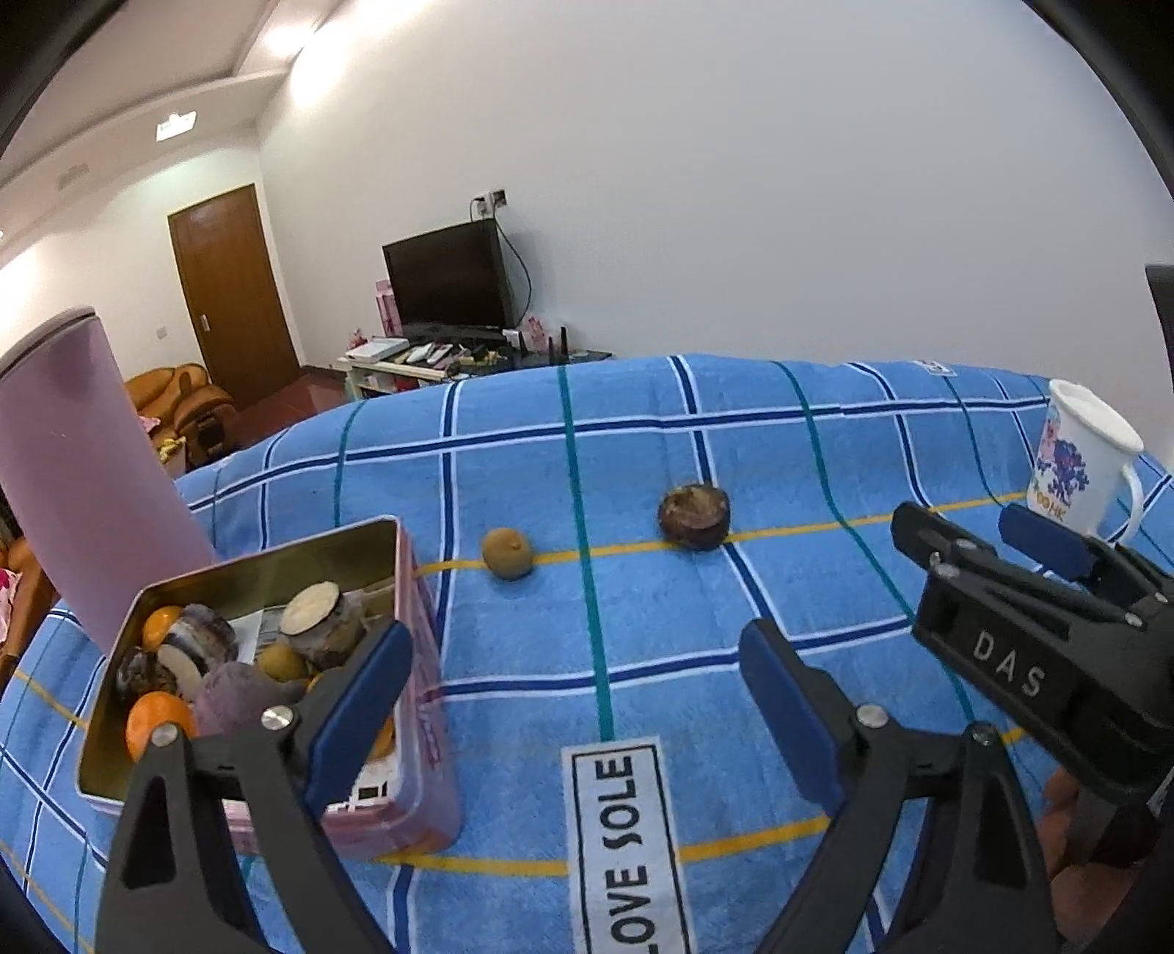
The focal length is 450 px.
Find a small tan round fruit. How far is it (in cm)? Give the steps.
Position in the image: (507, 555)
Endpoints: (495, 529), (519, 578)
Size in the image = √((519 − 495)² + (578 − 529)²) = 55 px
Physical size ≈ 2.9 cm
Depth = focal length × physical size ÷ size in the image = 450 × 2.9 ÷ 55 = 23.7 cm
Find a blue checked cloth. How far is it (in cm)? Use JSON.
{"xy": [617, 641], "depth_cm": 19.8}
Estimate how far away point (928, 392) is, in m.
0.26
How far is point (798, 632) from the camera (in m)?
0.18
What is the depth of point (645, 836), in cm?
12.3
